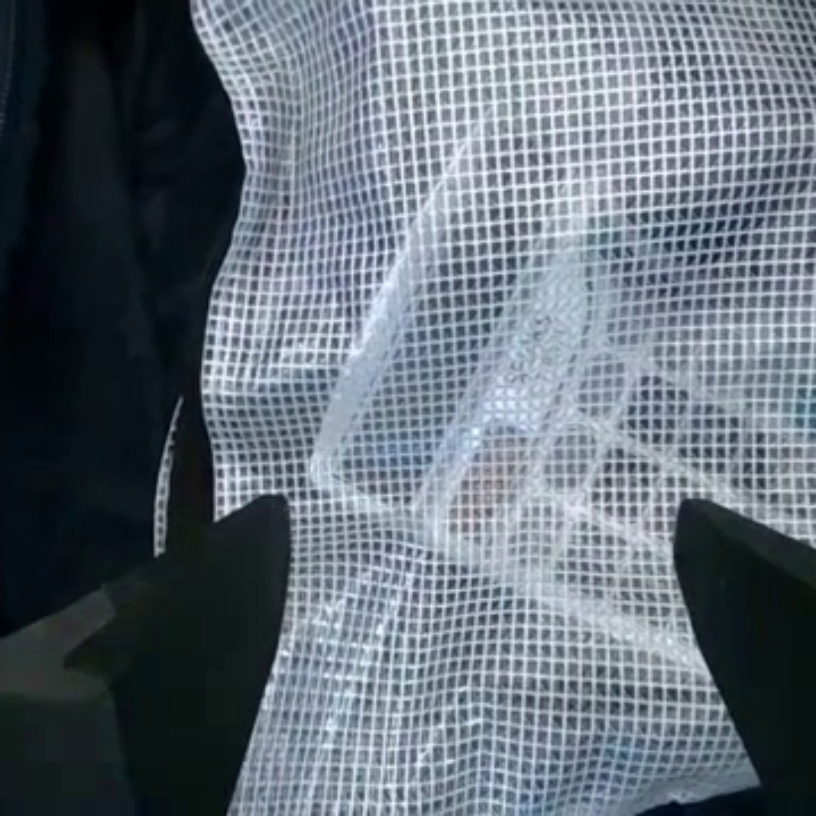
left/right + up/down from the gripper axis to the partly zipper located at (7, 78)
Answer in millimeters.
104 mm left; 68 mm up.

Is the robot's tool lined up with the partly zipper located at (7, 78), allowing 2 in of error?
No

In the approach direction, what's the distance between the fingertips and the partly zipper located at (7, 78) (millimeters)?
83 mm forward.

